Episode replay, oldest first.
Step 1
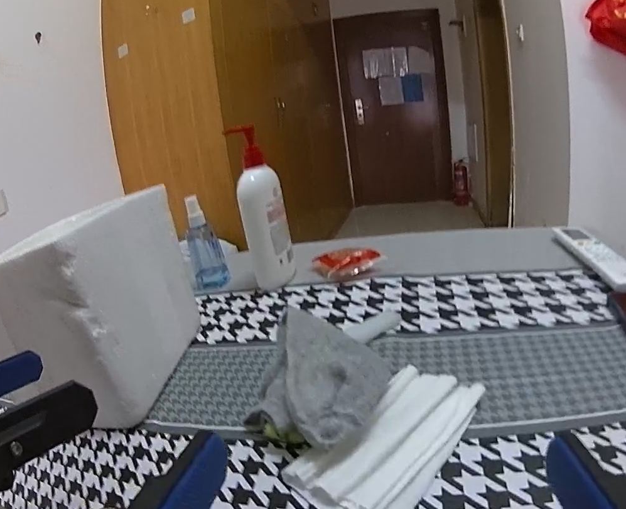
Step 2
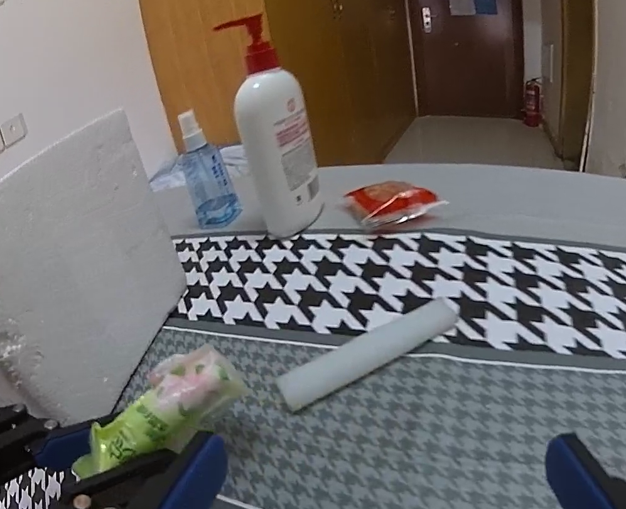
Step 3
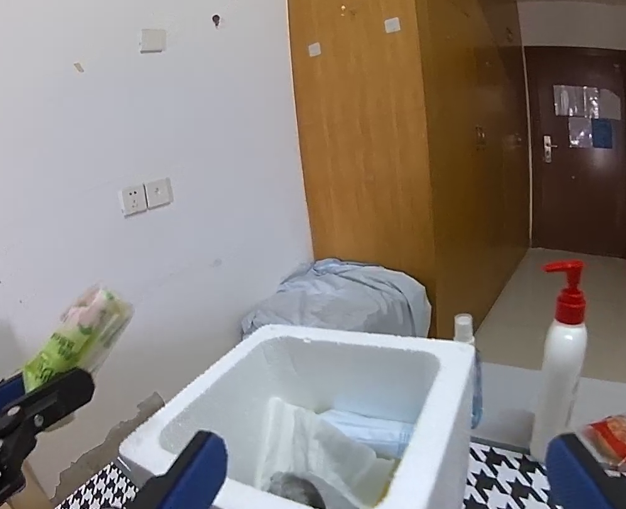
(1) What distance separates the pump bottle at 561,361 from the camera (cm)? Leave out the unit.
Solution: 26.2
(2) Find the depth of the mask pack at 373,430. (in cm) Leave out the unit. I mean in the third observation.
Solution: 24.4
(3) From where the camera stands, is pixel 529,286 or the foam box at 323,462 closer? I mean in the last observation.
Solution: foam box at 323,462
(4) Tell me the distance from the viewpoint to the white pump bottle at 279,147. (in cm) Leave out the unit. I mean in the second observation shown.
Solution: 30.8
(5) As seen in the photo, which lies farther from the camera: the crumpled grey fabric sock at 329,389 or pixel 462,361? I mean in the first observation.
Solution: pixel 462,361
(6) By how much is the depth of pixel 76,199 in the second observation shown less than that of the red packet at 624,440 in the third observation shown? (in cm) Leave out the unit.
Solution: 4.3
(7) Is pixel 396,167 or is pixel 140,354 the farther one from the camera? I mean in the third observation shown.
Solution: pixel 396,167
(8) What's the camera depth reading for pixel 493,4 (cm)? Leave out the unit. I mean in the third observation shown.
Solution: 208.6
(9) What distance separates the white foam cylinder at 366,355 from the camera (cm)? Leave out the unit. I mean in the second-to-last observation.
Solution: 19.9
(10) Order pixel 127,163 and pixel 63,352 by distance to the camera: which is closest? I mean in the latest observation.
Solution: pixel 63,352
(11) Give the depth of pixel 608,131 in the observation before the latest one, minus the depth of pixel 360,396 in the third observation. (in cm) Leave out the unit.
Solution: 96.3
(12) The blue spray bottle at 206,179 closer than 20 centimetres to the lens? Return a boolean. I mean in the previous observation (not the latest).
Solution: false
